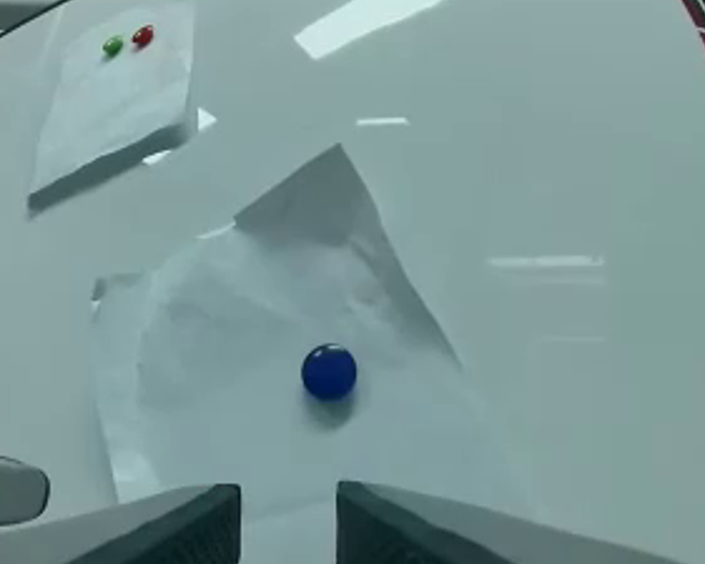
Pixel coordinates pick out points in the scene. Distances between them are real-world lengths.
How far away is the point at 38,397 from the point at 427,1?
0.461 m

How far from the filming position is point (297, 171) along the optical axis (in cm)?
22.1

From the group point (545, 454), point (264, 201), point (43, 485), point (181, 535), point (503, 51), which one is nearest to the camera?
point (181, 535)

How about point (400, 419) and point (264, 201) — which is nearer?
point (400, 419)

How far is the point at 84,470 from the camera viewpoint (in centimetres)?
20.2

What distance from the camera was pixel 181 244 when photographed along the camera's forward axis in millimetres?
248

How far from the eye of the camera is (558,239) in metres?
0.207

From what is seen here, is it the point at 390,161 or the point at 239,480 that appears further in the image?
the point at 390,161

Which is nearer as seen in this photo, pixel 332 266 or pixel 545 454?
pixel 545 454

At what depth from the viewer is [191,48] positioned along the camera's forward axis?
326 mm

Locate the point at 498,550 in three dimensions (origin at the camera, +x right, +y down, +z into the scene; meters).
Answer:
(0.031, 0.053, 0.065)

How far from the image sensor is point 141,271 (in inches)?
9.70

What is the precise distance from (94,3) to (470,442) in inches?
29.91

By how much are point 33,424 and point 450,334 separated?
30.7 centimetres

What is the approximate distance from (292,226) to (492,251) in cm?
11.7

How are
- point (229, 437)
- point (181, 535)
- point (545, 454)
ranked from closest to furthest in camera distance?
point (181, 535), point (545, 454), point (229, 437)

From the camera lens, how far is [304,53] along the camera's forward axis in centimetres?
29.2

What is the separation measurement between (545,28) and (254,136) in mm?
245

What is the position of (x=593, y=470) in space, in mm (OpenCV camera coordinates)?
(122, 91, 166)

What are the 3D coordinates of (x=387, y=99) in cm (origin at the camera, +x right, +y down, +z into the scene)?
(2.7, -13.0, 25.9)

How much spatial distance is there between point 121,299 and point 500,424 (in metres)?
0.251

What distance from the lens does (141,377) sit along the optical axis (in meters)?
0.215

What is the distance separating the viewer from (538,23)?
0.265m
